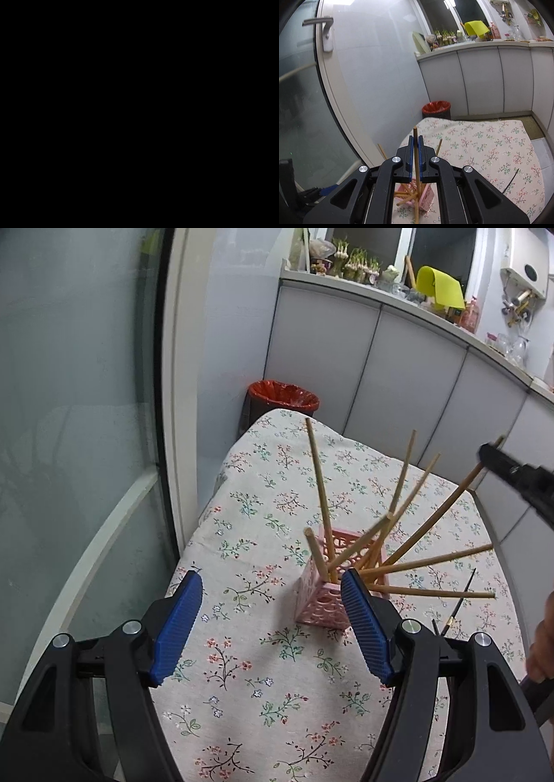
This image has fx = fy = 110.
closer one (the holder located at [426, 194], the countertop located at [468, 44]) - The holder
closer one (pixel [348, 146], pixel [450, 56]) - Pixel [348, 146]
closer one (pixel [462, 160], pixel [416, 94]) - Pixel [462, 160]
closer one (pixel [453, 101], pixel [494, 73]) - Pixel [494, 73]
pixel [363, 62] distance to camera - 47.1 centimeters
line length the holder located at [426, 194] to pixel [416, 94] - 80.9 centimeters
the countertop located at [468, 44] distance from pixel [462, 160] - 87.6 centimeters
